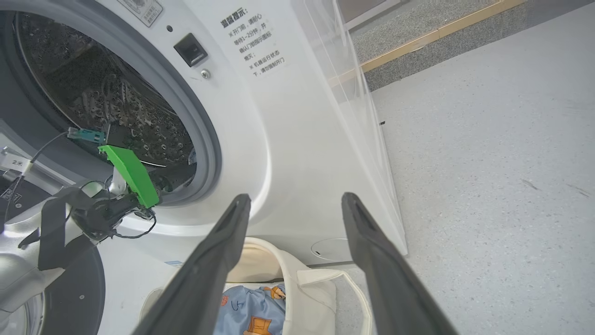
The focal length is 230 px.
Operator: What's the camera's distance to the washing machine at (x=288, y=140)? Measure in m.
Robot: 0.239 meters
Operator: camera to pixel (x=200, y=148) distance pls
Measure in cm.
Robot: 28.3 centimeters
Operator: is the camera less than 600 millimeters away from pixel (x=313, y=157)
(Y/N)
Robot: Y
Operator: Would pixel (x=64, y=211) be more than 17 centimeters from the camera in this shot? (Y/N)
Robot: Y
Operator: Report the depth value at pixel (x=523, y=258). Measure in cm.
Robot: 35.8 centimeters
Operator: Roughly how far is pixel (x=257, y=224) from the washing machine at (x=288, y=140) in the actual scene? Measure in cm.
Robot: 20.3 centimeters
